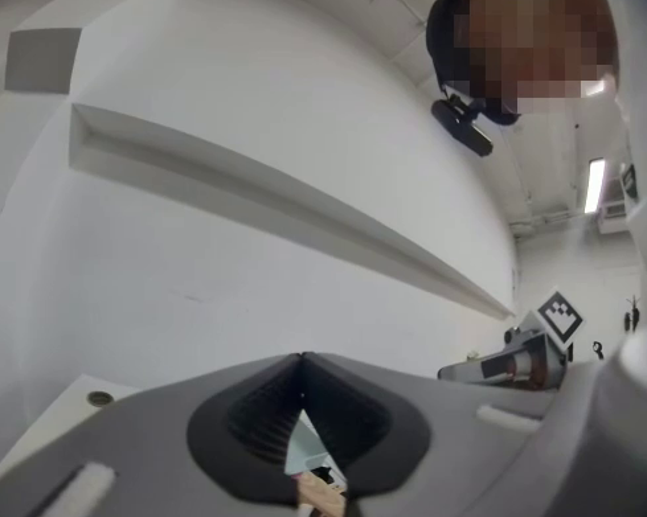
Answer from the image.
which nearer the spot at pixel (205, 257) vs the spot at pixel (368, 279)	The spot at pixel (205, 257).
depth at the spot at pixel (393, 113)	95.9 cm.
nearest pick (the spot at pixel (320, 315), the spot at pixel (416, 300))	The spot at pixel (320, 315).
nearer of the spot at pixel (361, 122) and the spot at pixel (221, 270)	The spot at pixel (221, 270).
distance between the spot at pixel (368, 279) and the spot at pixel (393, 113)	92.3 cm.
straight-line distance the spot at pixel (361, 122) to the spot at pixel (205, 257)	84.6 cm.
